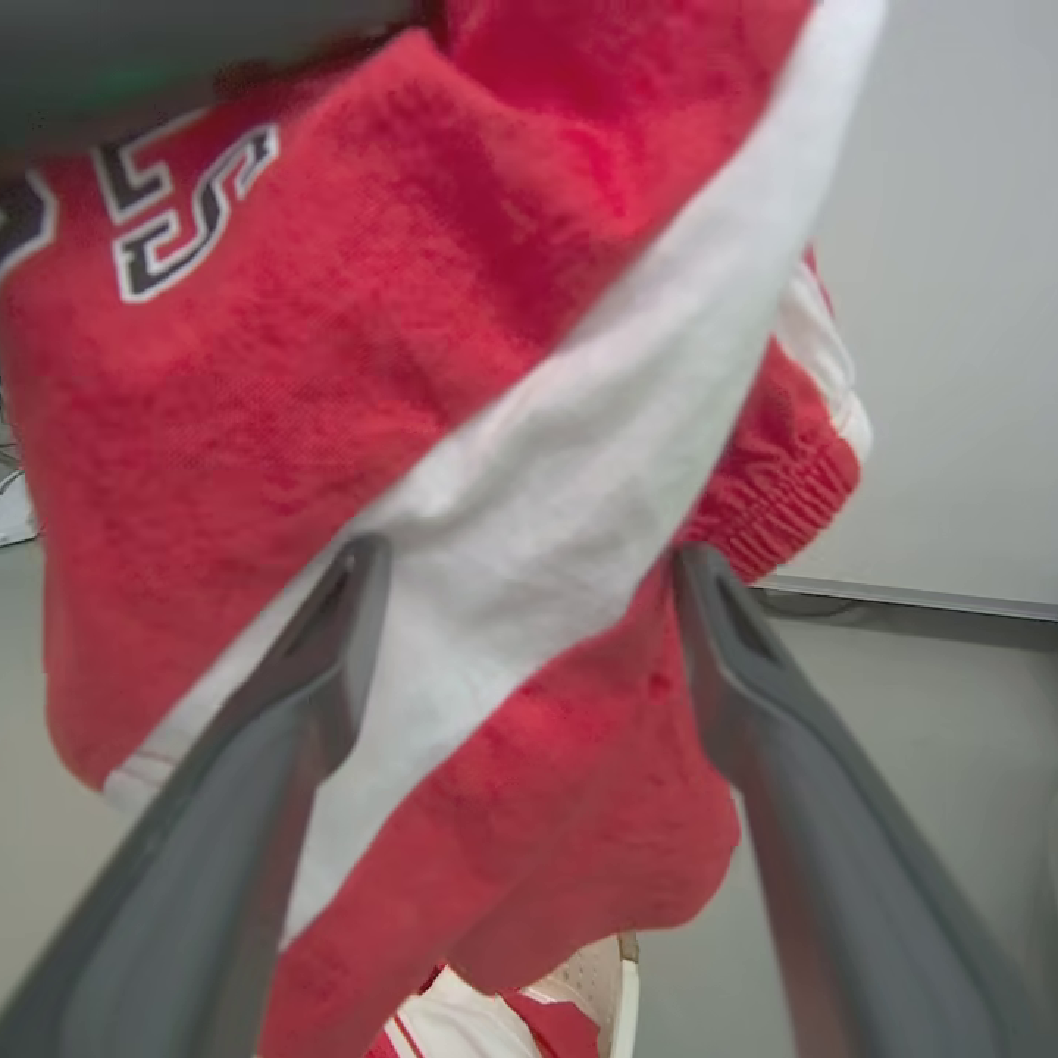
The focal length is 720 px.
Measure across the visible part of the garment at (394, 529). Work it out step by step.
True size ~ 12.4 cm
Endpoints: (43, 529), (819, 529)
Size in the image = 819 - 43 = 776 px
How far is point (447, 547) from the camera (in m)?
0.098
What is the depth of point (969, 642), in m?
0.753
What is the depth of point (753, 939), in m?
0.542
